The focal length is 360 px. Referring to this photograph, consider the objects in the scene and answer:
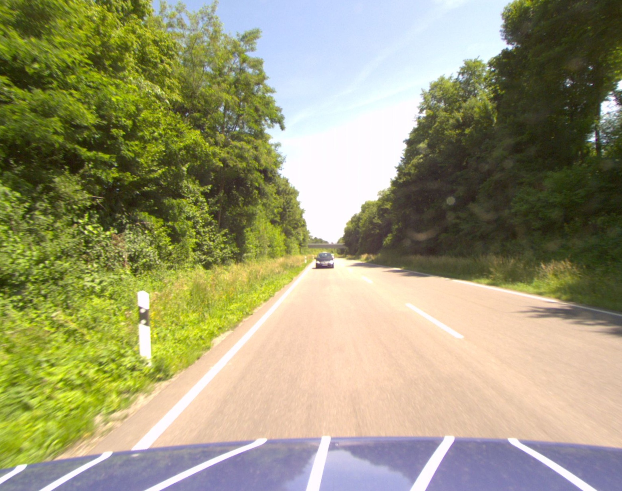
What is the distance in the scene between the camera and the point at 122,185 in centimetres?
1119

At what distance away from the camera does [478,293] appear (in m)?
12.3

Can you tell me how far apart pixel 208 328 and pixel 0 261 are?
4.13 m

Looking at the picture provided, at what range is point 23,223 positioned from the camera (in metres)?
8.18

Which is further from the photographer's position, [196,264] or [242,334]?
[196,264]

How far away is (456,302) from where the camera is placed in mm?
10630

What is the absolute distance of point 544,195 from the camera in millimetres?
19748

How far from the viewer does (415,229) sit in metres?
41.7

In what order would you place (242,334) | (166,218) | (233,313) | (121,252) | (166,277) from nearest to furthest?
(242,334)
(233,313)
(121,252)
(166,277)
(166,218)

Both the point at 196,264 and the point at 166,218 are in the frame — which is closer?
the point at 166,218

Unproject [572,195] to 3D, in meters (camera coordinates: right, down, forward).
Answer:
(12.54, -2.37, 16.89)

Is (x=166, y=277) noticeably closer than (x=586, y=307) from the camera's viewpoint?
No

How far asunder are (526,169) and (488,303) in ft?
52.3

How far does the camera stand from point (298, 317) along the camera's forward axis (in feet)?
31.3

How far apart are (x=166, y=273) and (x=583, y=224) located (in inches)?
719

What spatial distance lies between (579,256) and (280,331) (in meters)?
14.1

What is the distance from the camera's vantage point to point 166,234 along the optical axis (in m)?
14.8

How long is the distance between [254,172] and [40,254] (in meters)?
13.8

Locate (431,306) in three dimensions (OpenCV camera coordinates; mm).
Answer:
(3457, 1739, 10144)

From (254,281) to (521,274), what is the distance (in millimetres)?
11492

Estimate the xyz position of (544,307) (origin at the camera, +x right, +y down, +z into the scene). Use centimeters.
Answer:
(606, 161, 912)

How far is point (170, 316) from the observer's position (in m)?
8.78

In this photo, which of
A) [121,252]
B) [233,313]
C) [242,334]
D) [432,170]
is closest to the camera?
[242,334]
